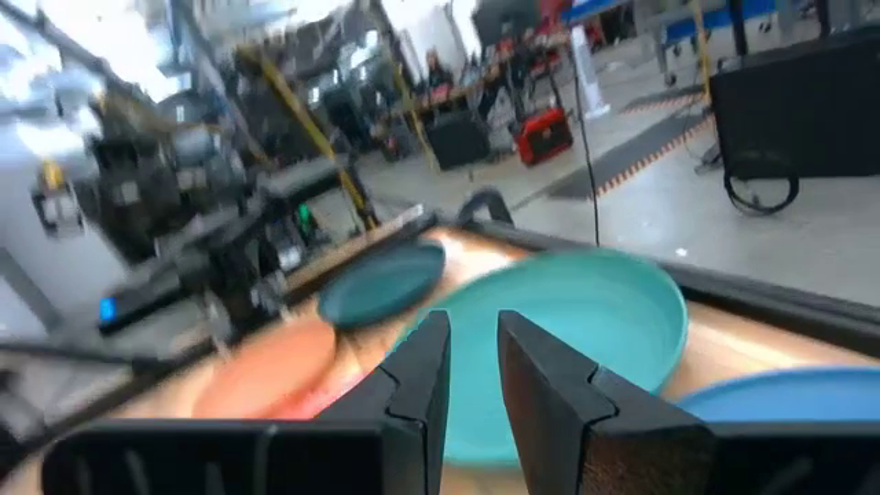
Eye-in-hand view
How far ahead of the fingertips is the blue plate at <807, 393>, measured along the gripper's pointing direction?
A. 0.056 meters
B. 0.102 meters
B.
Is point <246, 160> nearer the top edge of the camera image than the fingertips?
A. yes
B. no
A.
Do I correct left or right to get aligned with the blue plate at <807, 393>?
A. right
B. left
A.
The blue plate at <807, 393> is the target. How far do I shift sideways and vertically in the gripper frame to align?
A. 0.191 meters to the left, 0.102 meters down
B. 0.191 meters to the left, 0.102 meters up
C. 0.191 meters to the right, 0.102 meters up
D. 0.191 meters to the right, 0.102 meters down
D.
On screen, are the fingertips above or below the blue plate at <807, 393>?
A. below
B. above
B.
